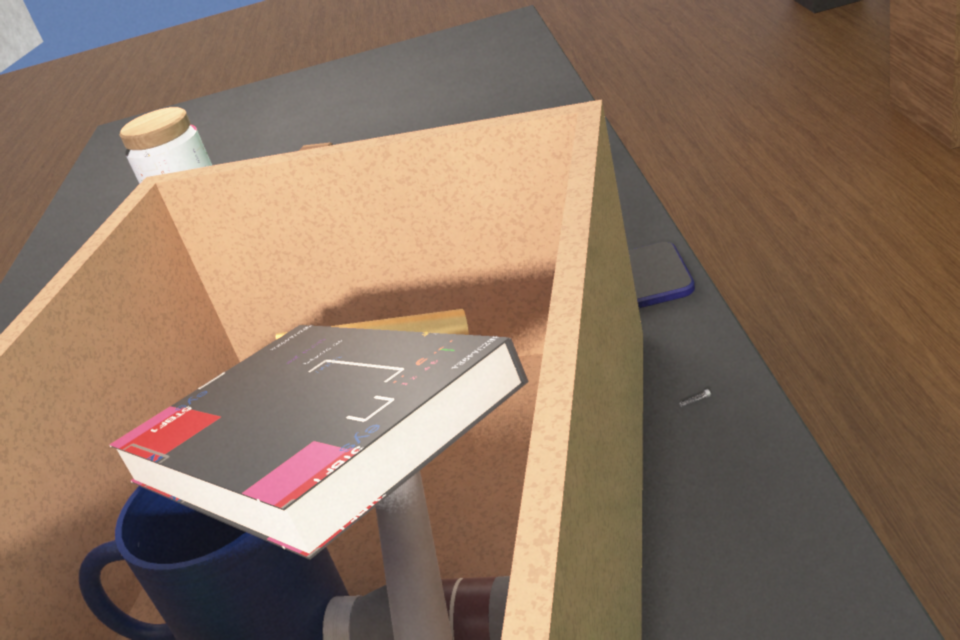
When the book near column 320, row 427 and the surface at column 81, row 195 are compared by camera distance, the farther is the surface at column 81, row 195.
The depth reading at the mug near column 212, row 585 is 41.1 cm.
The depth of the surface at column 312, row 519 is 33.2 cm.
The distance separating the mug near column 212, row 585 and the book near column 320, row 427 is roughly 9.7 cm.
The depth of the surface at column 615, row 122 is 253.5 cm.
